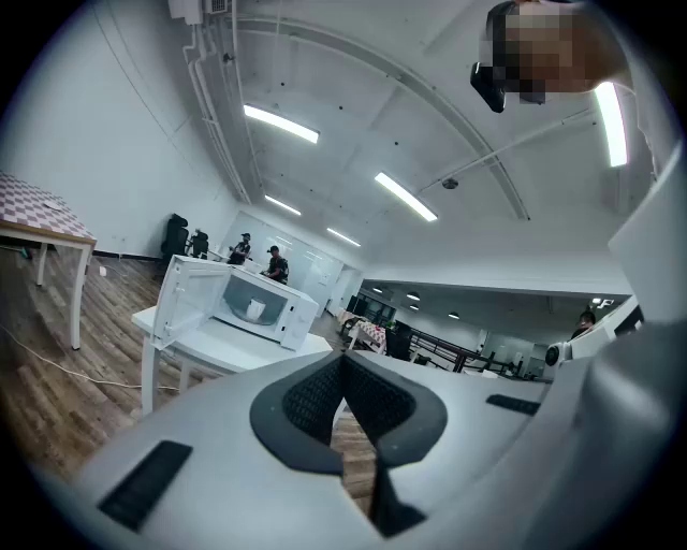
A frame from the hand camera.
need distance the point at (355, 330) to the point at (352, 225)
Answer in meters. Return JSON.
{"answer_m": 3.99}

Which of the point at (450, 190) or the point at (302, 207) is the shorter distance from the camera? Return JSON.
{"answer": "point at (450, 190)"}

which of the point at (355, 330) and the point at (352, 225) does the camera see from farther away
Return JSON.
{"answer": "point at (352, 225)"}

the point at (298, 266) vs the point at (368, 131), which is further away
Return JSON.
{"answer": "point at (298, 266)"}

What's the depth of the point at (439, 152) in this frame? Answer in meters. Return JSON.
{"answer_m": 1.97}

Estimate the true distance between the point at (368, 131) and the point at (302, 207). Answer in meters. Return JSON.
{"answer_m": 3.94}

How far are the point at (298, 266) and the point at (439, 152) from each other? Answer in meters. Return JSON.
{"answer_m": 4.88}

